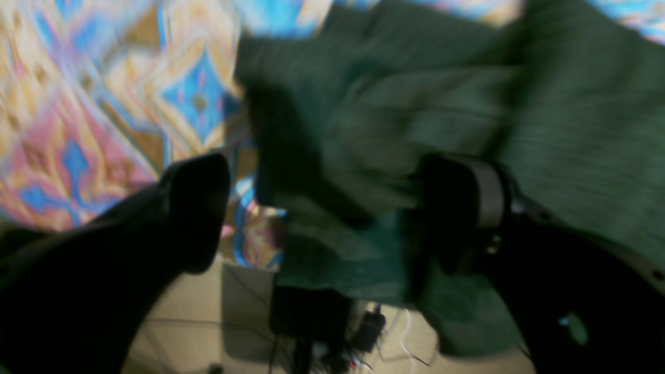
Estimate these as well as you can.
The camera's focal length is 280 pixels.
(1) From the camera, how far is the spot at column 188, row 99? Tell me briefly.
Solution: Approximately 5.2in.
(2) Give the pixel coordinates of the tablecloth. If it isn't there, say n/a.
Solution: column 78, row 130
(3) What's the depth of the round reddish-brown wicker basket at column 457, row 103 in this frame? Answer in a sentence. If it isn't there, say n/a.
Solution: n/a
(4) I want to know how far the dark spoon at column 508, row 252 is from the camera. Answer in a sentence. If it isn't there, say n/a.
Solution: n/a
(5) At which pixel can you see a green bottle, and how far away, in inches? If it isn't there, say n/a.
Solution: n/a
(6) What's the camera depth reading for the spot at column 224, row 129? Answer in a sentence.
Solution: The camera is 5.4in from the spot at column 224, row 129.
